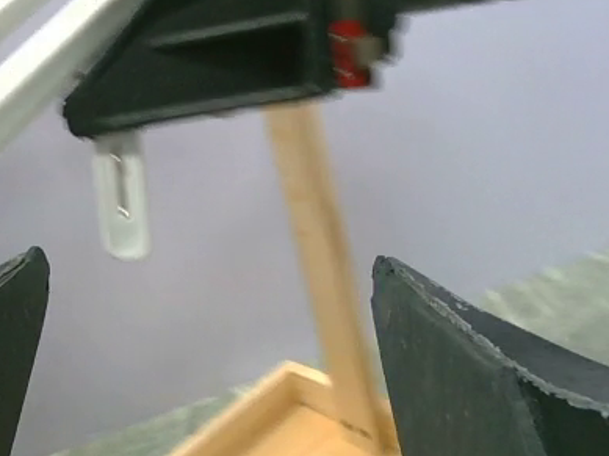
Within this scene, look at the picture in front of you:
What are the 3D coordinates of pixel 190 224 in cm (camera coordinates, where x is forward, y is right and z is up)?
(69.8, -13.2, 0.4)

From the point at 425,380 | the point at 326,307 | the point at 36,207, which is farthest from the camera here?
the point at 36,207

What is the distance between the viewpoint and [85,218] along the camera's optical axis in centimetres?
65.8

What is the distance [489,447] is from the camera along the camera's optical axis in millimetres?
87

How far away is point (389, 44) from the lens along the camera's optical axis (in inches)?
6.98

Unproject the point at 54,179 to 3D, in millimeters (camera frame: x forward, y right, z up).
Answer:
(636, -271, 52)

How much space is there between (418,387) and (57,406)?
0.691m

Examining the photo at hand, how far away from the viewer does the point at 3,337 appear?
117 mm

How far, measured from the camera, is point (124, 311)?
2.302ft

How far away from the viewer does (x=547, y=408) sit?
0.072 m

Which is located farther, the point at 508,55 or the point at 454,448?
the point at 508,55

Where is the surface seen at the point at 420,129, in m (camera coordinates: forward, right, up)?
(0.760, 0.139, 0.120)

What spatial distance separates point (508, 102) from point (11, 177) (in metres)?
0.598

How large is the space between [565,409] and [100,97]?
0.149 metres

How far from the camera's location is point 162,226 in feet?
2.256

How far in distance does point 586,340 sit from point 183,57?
2.219ft

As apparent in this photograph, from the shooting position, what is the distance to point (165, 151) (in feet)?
2.176

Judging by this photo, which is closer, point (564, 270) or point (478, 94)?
point (478, 94)

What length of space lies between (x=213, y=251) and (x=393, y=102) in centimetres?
27.7

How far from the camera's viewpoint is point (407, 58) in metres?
0.727

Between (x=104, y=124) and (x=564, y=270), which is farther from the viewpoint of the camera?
(x=564, y=270)

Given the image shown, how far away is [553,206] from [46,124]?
0.654 meters

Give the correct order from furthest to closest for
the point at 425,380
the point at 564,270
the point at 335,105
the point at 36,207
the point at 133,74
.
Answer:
1. the point at 564,270
2. the point at 335,105
3. the point at 36,207
4. the point at 133,74
5. the point at 425,380
